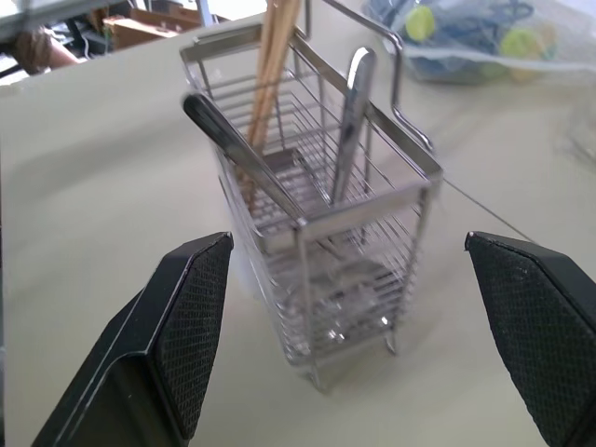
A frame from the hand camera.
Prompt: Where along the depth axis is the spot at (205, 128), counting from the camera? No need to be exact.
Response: 0.15 m

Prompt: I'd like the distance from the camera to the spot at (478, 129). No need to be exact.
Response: 0.40 m

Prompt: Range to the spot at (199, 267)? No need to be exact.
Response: 0.07 m

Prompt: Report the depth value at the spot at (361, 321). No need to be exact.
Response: 0.21 m

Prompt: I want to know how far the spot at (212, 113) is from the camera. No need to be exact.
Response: 0.15 m

